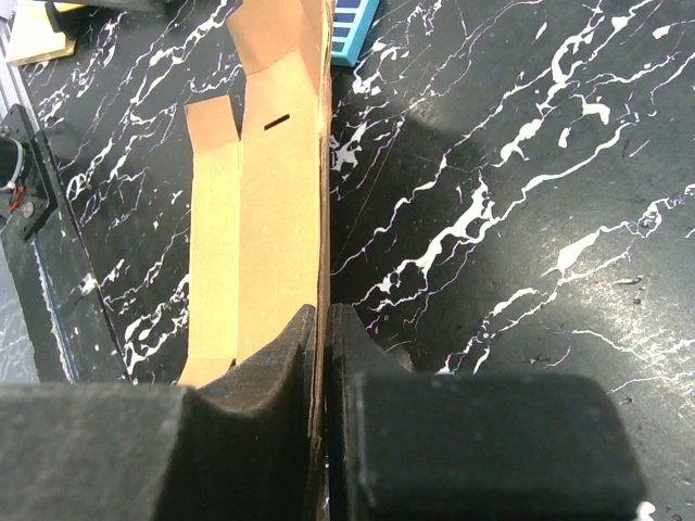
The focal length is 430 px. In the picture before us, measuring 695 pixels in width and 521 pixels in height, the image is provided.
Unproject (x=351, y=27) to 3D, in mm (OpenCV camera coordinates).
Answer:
(2, -167, 299)

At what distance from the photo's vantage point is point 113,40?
18.72 inches

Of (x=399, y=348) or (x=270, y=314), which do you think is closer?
(x=399, y=348)

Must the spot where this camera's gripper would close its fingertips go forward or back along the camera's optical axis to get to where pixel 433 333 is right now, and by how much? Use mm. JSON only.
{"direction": "forward", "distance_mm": 104}

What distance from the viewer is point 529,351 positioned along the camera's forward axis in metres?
0.228

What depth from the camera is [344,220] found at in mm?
295

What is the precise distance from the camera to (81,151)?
18.68 inches

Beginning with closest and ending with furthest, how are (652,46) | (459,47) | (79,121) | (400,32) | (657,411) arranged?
(657,411) < (652,46) < (459,47) < (400,32) < (79,121)

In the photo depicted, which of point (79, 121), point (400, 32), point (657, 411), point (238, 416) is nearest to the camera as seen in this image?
point (238, 416)

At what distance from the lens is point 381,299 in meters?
0.273

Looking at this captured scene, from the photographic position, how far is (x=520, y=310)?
0.763 ft

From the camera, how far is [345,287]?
287 mm

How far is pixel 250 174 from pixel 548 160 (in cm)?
21.3

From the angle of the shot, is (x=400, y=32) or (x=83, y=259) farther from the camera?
(x=83, y=259)

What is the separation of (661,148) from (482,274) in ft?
0.353

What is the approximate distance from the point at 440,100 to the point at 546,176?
0.279 feet

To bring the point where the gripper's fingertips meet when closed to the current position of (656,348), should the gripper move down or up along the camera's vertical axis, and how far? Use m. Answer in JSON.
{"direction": "down", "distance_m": 0.023}

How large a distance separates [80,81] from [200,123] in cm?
26.0

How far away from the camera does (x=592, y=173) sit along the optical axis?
225 mm

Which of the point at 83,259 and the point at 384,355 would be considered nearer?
the point at 384,355

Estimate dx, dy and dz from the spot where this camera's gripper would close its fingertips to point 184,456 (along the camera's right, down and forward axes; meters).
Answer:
(-0.007, 0.000, -0.111)

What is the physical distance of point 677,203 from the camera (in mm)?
206

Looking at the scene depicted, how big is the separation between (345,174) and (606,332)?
18.5cm

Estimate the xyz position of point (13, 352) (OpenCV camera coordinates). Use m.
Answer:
(-0.384, 0.101, 0.485)

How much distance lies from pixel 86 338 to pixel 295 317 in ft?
1.280

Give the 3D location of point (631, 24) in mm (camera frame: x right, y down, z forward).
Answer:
(152, -129, 227)

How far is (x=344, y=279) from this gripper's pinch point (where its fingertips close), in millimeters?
139
